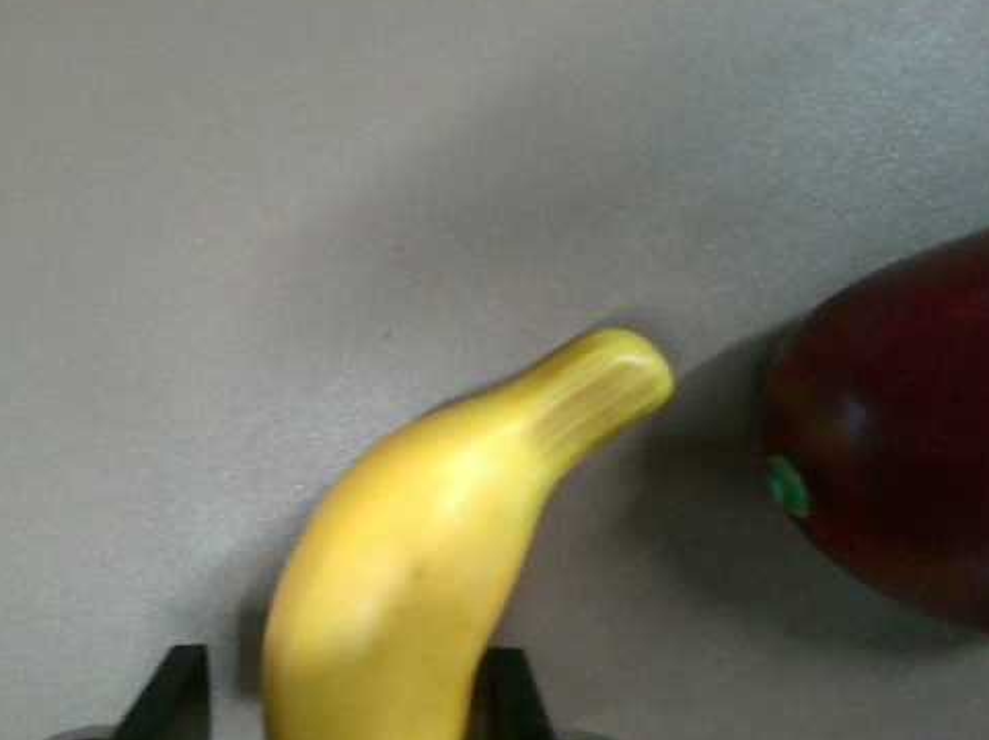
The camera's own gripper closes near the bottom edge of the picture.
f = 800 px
Compute the distance from the fingertips to the banana at pixel (404, 566). Give it in inches. -> 2.0 inches.
